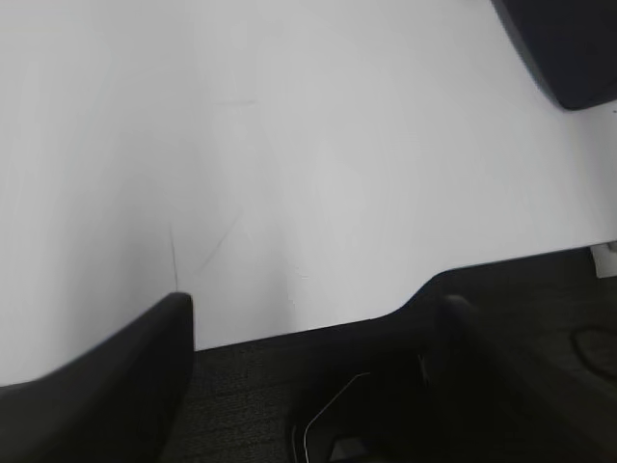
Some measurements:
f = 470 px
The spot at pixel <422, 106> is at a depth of 37 cm.
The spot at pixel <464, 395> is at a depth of 10 cm.
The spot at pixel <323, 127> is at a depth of 36 cm.
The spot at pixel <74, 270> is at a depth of 33 cm.
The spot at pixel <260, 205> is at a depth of 34 cm.
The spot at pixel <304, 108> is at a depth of 36 cm.
